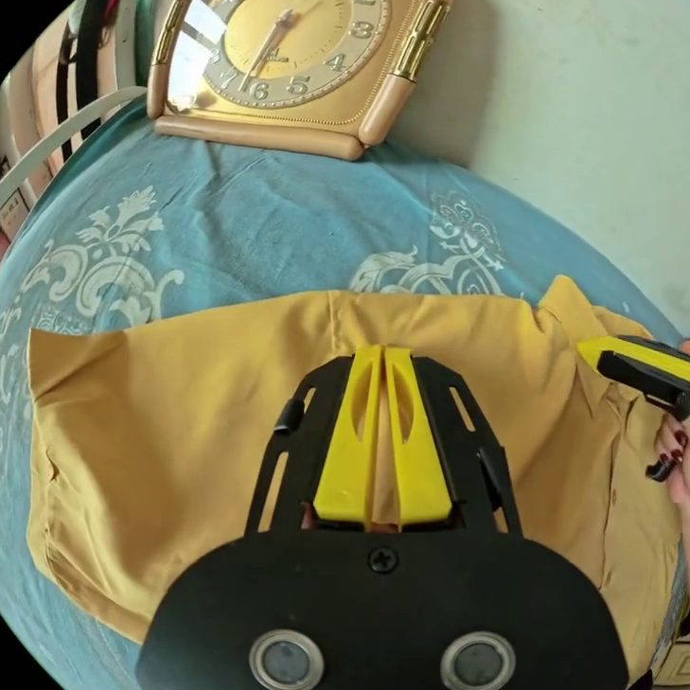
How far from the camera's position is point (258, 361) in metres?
0.179

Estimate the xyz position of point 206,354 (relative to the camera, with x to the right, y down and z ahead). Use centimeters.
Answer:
(-9.7, 0.6, 17.5)

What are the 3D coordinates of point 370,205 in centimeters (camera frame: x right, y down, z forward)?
(2.4, -15.2, 27.0)

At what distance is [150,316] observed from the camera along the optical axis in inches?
7.13

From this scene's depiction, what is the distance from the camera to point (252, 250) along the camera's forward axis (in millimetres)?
220

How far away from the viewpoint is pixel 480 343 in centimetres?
21.1

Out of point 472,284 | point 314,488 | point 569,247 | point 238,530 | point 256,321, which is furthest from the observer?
point 569,247

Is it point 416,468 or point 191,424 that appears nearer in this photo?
point 416,468

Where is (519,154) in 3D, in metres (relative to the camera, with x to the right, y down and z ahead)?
(0.280, -0.331, 0.321)

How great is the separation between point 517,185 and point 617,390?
38.1cm

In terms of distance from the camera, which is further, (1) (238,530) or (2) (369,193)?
(2) (369,193)

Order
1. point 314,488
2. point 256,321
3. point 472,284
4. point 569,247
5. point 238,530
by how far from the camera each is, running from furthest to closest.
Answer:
point 569,247, point 472,284, point 256,321, point 238,530, point 314,488

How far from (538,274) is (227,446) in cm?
38.0

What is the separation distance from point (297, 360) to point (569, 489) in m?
0.267

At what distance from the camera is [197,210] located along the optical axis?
0.231 m

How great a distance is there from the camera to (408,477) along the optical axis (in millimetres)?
66

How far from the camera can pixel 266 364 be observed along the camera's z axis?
7.05 inches

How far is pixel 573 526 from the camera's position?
0.150 m

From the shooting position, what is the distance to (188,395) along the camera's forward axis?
0.162m

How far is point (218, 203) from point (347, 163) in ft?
0.554

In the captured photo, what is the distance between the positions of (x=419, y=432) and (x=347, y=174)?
1.031ft

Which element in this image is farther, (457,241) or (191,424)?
(457,241)

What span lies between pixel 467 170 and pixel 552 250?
0.195m
